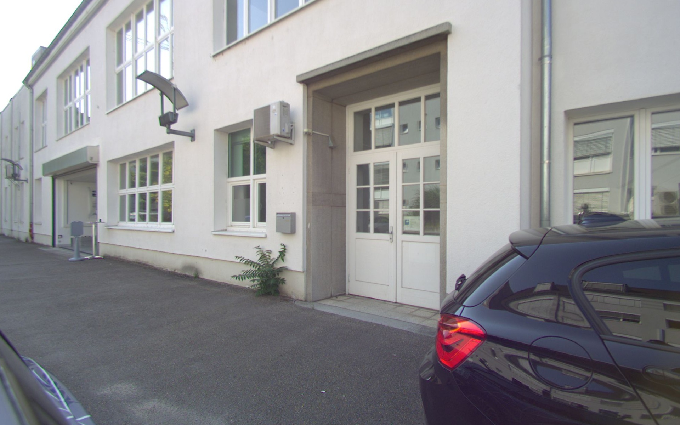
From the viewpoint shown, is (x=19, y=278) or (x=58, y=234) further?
(x=58, y=234)

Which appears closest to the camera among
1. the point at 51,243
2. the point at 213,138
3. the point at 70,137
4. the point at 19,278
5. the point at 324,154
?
the point at 324,154

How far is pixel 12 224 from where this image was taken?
22.5 metres

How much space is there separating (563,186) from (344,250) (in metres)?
3.34

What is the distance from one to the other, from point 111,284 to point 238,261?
9.77 feet

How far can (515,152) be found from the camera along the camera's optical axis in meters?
3.62

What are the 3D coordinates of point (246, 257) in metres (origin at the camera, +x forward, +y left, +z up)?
(6.54, 1.63, -0.83)

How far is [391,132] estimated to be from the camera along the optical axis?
776cm

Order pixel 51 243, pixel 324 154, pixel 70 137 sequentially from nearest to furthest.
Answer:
1. pixel 324 154
2. pixel 70 137
3. pixel 51 243

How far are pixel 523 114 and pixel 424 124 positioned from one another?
1.76 meters

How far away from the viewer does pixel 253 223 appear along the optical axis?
697cm

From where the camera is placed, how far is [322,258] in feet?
18.7

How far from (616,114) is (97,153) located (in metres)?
13.9

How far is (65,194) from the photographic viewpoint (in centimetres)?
1658

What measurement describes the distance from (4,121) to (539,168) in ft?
111

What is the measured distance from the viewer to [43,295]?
6.35m

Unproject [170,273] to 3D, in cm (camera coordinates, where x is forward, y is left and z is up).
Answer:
(840, 390, -145)

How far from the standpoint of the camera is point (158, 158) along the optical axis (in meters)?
9.76

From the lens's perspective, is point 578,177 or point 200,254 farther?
point 200,254

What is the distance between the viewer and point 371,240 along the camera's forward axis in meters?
5.79

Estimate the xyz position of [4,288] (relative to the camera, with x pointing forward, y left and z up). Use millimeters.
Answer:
(6982, 6529, -1476)

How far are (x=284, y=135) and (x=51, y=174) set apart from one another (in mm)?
14791

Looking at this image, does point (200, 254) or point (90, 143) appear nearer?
point (200, 254)
